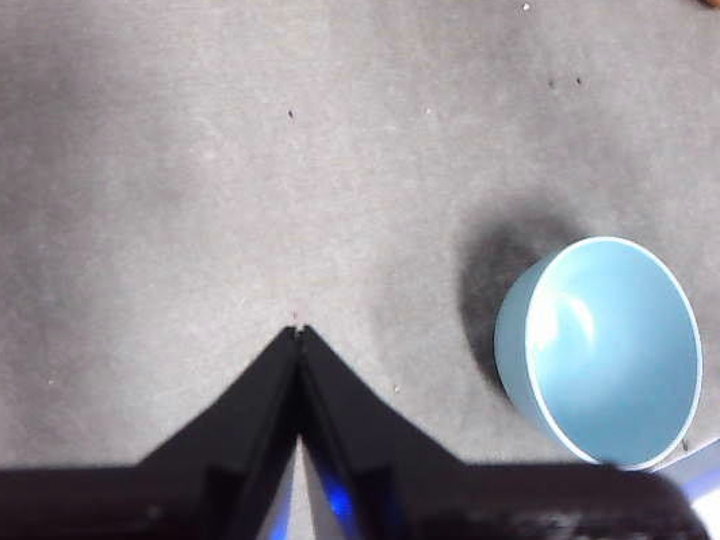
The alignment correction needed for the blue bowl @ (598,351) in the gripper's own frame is 178 millimetres to the right and 129 millimetres down.
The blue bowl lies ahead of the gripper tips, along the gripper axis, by 211 millimetres.
